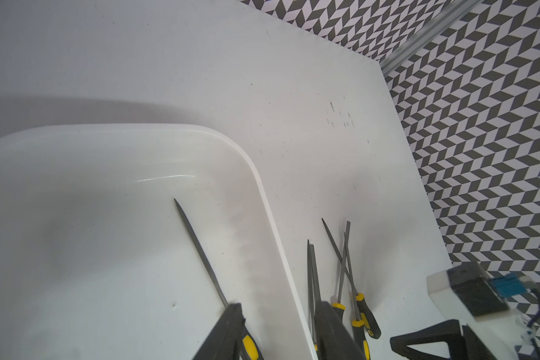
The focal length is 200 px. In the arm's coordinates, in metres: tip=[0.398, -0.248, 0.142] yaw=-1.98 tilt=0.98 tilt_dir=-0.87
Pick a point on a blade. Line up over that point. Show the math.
Blade: at (183, 215)
Going straight down, the gripper lands at: (191, 287)
Offset right in the picture ≈ -0.016 m
Offset up in the picture ≈ 0.062 m
Picture right, in the arm's axes = (cos(yaw), sin(yaw)) = (cos(-1.98), sin(-1.98)) = (-0.398, -0.917)
Picture up, in the arm's axes = (-sin(yaw), cos(yaw)) = (0.917, -0.398)
Move = offset right * picture right + offset up * picture up = -0.016 * (-0.398, -0.917) + 0.062 * (0.917, -0.398) = (0.063, -0.010) m
New position = tip + move = (0.398, -0.248) + (0.063, -0.010) = (0.461, -0.258) m
Length of the move = sqrt(0.063^2 + (-0.010)^2) = 0.064 m
Lined up before the move (within 0.02 m)? 0.064 >= 0.02, so no
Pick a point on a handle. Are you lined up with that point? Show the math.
Handle: at (370, 324)
Going straight down, the gripper lands at: (191, 287)
Offset right in the picture ≈ 0.255 m
Offset up in the picture ≈ -0.055 m
Picture right, in the arm's axes = (cos(yaw), sin(yaw)) = (cos(-1.98), sin(-1.98)) = (-0.398, -0.917)
Picture up, in the arm's axes = (-sin(yaw), cos(yaw)) = (0.917, -0.398)
Move = offset right * picture right + offset up * picture up = 0.255 * (-0.398, -0.917) + (-0.055) * (0.917, -0.398) = (-0.152, -0.212) m
New position = tip + move = (0.398, -0.248) + (-0.152, -0.212) = (0.246, -0.460) m
Length of the move = sqrt((-0.152)^2 + (-0.212)^2) = 0.261 m
Lined up (within 0.02 m)? 0.261 >= 0.02, so no
